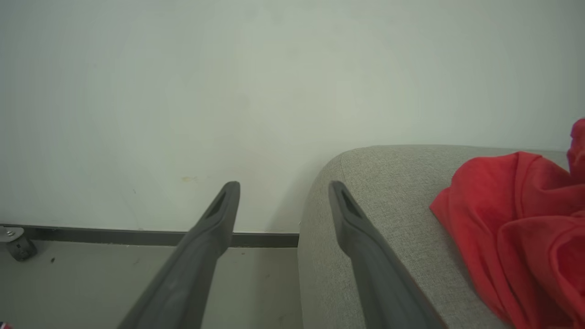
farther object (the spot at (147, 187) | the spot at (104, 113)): The spot at (147, 187)
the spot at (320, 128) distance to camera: 0.394 m
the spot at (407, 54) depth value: 0.328 m
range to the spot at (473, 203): 0.158 m
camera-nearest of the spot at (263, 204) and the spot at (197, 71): The spot at (197, 71)
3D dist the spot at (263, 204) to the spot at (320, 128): 0.210 m
